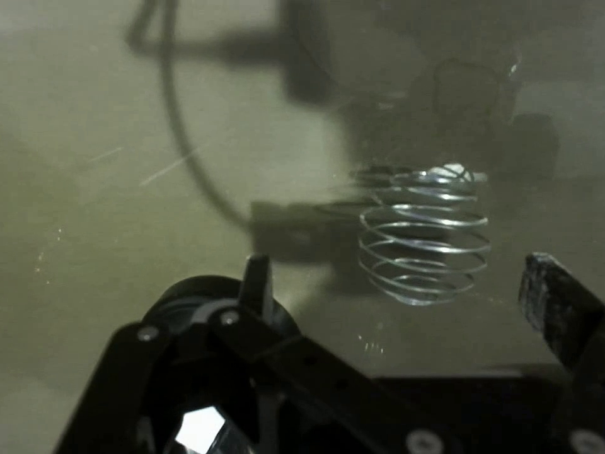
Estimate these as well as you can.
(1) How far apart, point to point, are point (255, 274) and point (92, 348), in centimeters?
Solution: 20.7 cm
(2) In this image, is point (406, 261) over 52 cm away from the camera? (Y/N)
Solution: N
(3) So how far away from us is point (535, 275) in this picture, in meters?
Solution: 0.150 m
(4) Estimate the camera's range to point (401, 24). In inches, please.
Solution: 7.1 in
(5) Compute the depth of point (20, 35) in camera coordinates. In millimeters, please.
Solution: 219 mm
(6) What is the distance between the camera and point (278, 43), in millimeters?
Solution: 193 mm
